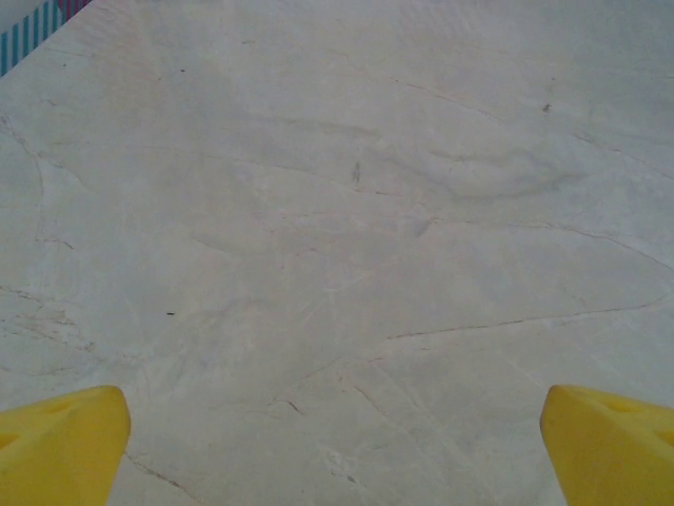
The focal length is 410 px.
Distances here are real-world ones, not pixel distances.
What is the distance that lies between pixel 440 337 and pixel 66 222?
16.4 cm

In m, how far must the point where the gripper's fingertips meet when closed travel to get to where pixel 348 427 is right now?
0.042

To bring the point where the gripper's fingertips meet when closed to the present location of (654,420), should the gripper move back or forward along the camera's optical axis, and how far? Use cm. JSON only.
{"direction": "back", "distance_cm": 2.0}

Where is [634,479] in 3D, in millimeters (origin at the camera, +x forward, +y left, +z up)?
(67, -49, -37)

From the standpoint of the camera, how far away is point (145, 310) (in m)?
0.154

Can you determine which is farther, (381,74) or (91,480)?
(381,74)

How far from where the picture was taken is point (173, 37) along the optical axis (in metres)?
0.269

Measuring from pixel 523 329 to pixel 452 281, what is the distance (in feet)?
0.099

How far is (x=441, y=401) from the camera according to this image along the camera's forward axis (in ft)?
0.439

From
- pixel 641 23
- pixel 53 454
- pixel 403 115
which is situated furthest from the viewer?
pixel 641 23

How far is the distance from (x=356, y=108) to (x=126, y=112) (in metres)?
0.125

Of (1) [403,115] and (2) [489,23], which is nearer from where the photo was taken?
(1) [403,115]

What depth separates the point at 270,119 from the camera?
218 millimetres

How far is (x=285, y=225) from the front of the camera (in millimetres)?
177

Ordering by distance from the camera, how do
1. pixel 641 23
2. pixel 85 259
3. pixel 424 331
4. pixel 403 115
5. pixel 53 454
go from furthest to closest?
pixel 641 23
pixel 403 115
pixel 85 259
pixel 424 331
pixel 53 454

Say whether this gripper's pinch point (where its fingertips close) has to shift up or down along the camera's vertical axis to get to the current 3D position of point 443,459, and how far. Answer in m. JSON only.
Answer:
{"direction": "down", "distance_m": 0.027}

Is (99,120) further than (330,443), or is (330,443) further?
(99,120)

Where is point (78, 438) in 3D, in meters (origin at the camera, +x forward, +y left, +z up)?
(0.077, 0.047, -0.034)

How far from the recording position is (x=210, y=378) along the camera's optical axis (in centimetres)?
13.9

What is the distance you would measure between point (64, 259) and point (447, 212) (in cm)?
16.1

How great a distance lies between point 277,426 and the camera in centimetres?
13.0

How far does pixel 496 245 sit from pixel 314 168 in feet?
0.290

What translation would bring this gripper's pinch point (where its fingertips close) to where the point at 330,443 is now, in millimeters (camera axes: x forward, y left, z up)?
(34, 1, -23)

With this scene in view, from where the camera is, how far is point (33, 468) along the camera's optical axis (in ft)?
0.215

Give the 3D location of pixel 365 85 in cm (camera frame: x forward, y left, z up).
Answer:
(23.4, -2.0, 9.5)

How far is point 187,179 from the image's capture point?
7.62 inches

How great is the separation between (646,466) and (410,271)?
0.103 meters
